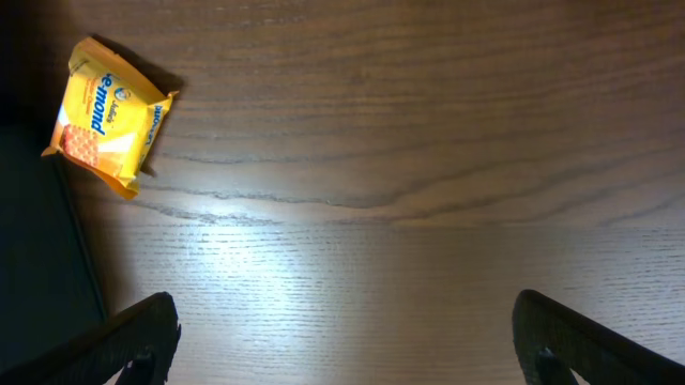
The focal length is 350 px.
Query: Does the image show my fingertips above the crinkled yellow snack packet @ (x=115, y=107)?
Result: No.
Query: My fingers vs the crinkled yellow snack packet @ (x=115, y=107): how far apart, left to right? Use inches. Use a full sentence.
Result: Taken left-right from the claw, the crinkled yellow snack packet @ (x=115, y=107) is located 5.2 inches left.
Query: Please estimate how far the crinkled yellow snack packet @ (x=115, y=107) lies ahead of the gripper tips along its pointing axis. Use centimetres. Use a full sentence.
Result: Projected onto the approach axis, the distance from the fingertips to the crinkled yellow snack packet @ (x=115, y=107) comes to 13.0 centimetres.
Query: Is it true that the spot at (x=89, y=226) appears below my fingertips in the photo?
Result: No.
